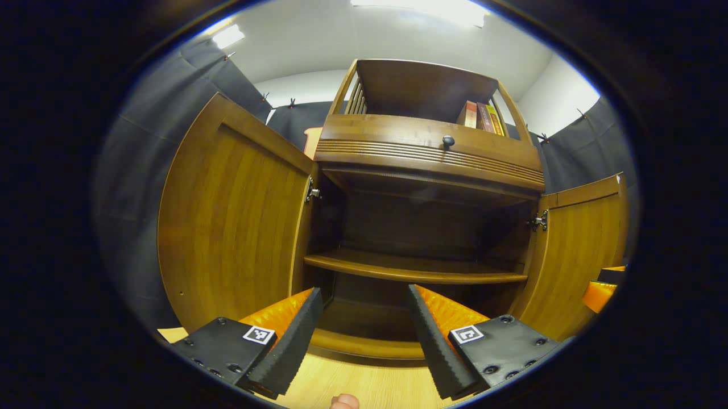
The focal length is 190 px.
Camera-wise, the spot at pixel (244, 249) or the spot at pixel (453, 316), which is closer? -> spot at pixel (453, 316)
depth check: the wooden shoe cabinet at (426, 159) beyond the spot at pixel (377, 197)? Yes or no? -> No.
The spot at pixel (279, 150) vs the spot at pixel (273, 317): is the first one nearer the camera? Yes or no? -> No.
Which is the far one, the spot at pixel (297, 136) or the spot at pixel (219, 260)? -> spot at pixel (297, 136)
